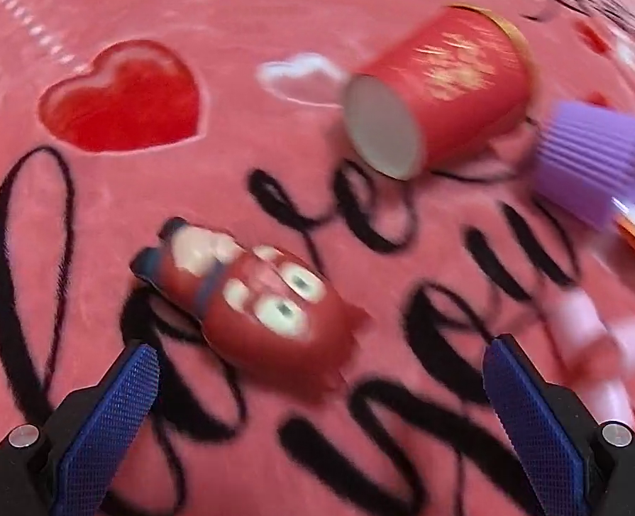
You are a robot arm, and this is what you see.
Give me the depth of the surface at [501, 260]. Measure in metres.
~0.196 m
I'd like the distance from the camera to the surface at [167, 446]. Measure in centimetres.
~13.2 cm
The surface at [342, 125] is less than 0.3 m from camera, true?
yes
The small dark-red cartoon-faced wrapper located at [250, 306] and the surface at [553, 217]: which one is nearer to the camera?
the small dark-red cartoon-faced wrapper located at [250, 306]
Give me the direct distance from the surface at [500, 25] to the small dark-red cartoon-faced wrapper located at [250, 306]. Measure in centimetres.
~17.7 cm
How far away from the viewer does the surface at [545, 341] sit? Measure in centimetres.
~17.9 cm
